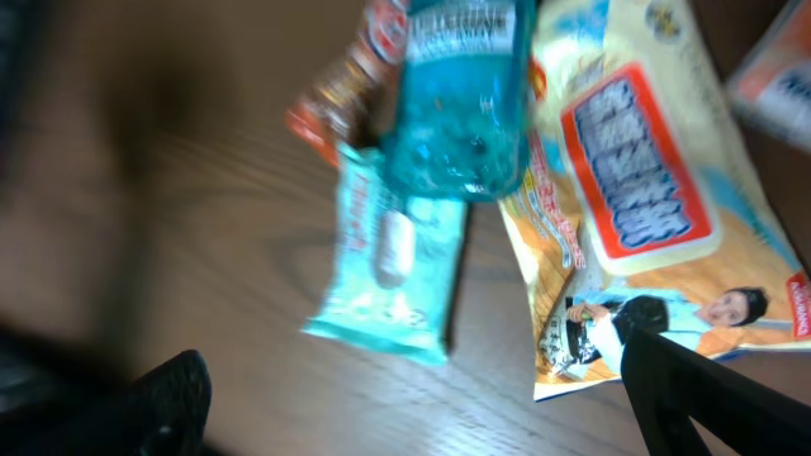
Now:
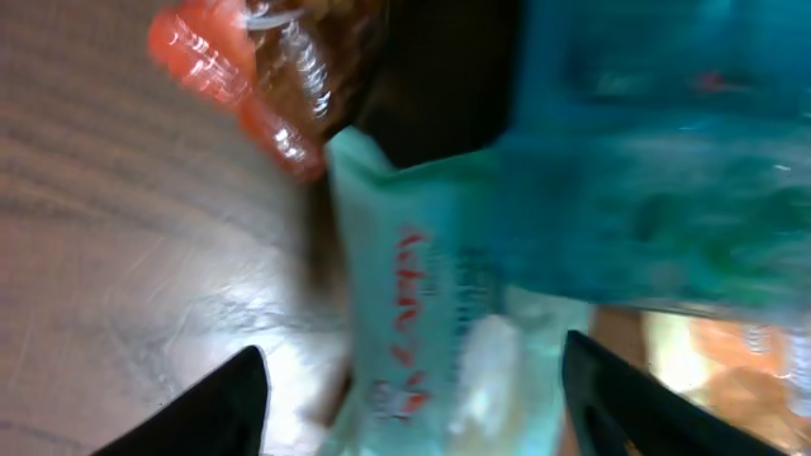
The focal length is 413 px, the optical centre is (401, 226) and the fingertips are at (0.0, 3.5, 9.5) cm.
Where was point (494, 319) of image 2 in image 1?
[398, 214]
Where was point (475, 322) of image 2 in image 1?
[389, 213]
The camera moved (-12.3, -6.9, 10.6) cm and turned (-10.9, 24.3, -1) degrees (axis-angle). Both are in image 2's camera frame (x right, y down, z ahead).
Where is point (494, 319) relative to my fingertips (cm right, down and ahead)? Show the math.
In image 1: (398, 214)
Lens distortion: small
Without the rotation = (398, 214) rotated by (10.9, -24.3, 1) degrees = (209, 126)
Parallax in x = 209 - 494 = -285 px
Pixels from centre = 209 - 401 = -192 px
Depth = (focal length * move right - pixels from centre * move ahead) / parallax = (413 * (-12.3) - (-192) * 10.6) / (-285) = (-5079.9 - (-2035.2)) / (-285) = -3044.7 / (-285) = 10.7 cm
Right of the camera = (x - centre x) * depth / focal length = (494 - 401) * 10.7 / 413 = 2.4 cm
Down from the camera = (y - centre y) * depth / focal length = (319 - 226) * 10.7 / 413 = 2.4 cm
From the fingertips = (right, down, depth) - fingertips = (2.4, 2.4, 10.7) - (0.0, 3.5, 9.5) = (2.4, -1.1, 1.2) cm
Between the fingers? no
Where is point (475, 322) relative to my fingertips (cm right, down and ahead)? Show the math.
In image 1: (389, 213)
Lens distortion: small
Without the rotation = (389, 213) rotated by (10.9, -24.3, 1) degrees = (197, 124)
Parallax in x = 197 - 475 = -278 px
Pixels from centre = 197 - 401 = -204 px
Depth = (focal length * move right - pixels from centre * move ahead) / parallax = (413 * (-12.3) - (-204) * 10.6) / (-278) = (-5079.9 - (-2162.4)) / (-278) = -2917.5 / (-278) = 10.5 cm
Right of the camera = (x - centre x) * depth / focal length = (475 - 401) * 10.5 / 413 = 1.9 cm
Down from the camera = (y - centre y) * depth / focal length = (322 - 226) * 10.5 / 413 = 2.4 cm
From the fingertips = (right, down, depth) - fingertips = (1.9, 2.4, 10.5) - (0.0, 3.5, 9.5) = (1.9, -1.1, 1.0) cm
Between the fingers? maybe
